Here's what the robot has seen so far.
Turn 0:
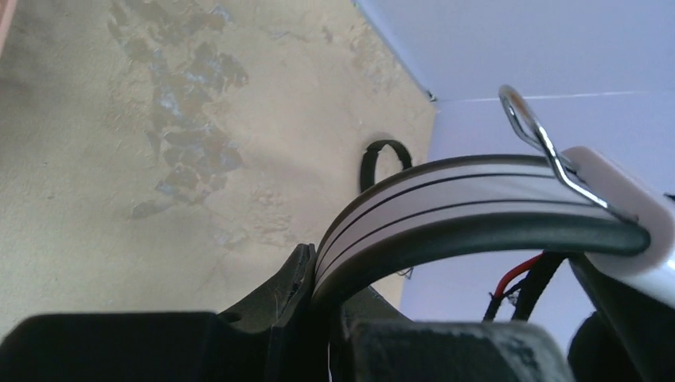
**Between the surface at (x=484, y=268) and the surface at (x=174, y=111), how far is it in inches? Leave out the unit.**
24

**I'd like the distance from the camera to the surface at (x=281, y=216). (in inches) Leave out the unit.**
16

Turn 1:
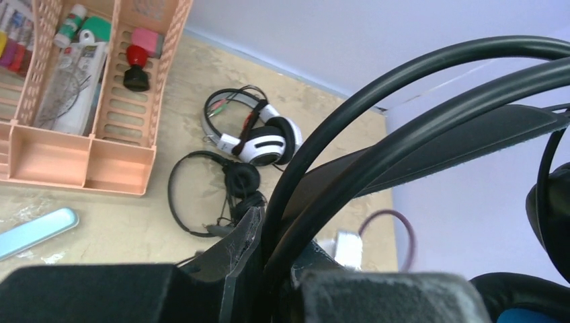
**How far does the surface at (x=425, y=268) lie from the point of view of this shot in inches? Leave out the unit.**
30

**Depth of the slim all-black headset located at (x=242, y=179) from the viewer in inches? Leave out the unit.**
22

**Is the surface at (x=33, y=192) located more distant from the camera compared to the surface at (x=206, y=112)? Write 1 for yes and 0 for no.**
0

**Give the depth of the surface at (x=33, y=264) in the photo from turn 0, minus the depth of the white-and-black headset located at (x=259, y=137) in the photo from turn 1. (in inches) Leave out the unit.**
-13

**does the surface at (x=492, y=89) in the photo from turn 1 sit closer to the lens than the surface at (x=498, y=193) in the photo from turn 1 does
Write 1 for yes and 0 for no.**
1

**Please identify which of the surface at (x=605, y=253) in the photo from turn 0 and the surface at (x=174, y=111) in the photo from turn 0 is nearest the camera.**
surface at (x=605, y=253) in the photo from turn 0

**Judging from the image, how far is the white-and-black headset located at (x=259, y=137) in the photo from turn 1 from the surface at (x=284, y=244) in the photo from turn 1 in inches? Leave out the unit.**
19

